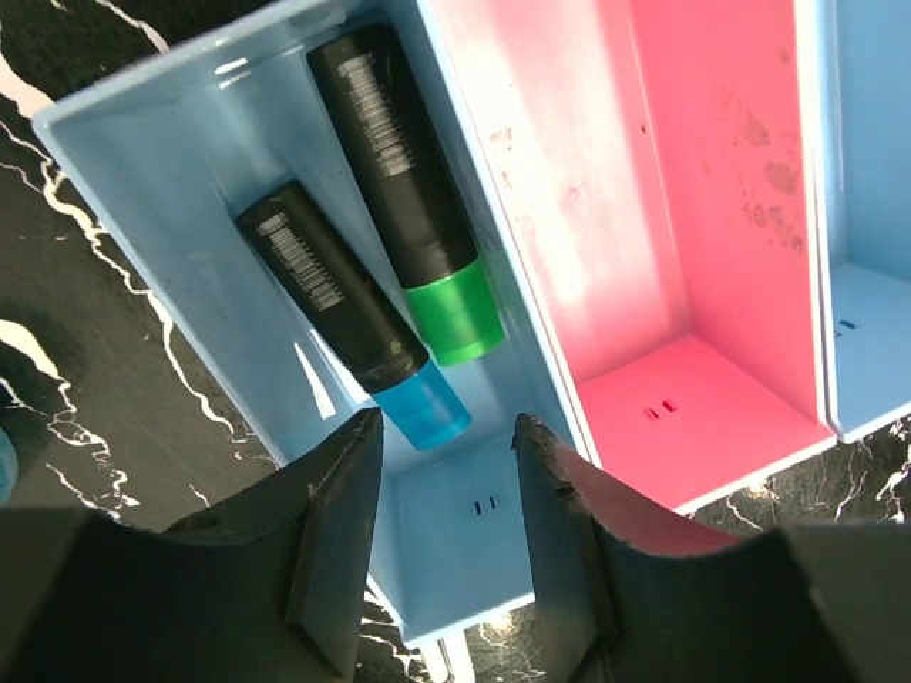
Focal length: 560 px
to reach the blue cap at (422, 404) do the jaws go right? No.
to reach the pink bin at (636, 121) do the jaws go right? Yes.
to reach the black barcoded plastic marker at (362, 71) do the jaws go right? No.
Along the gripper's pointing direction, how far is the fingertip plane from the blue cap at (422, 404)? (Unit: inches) Around 1.1 inches.
